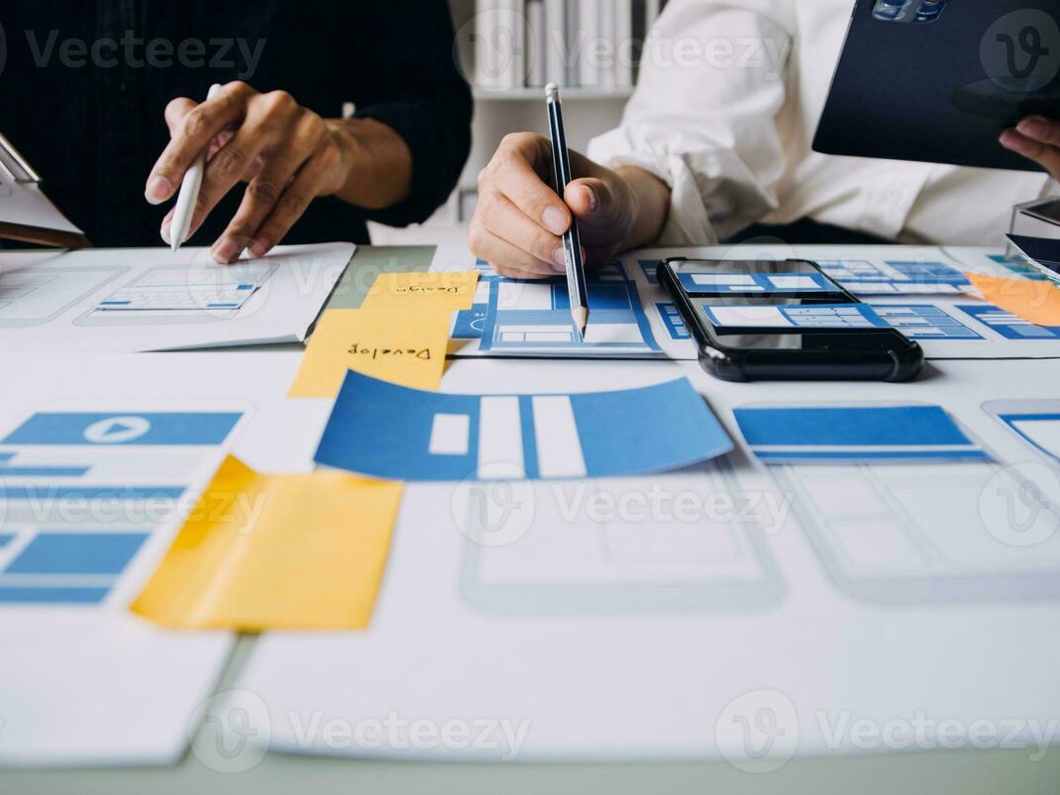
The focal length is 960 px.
Range to the orange sticky note at (275, 555)?
1) 63.2 centimetres
2) 21.7 centimetres
3) 37.0 centimetres

2

Camera-wise, the black smartphone on table or the clipboard at (5, 164), which is closer?
1) the black smartphone on table
2) the clipboard

1

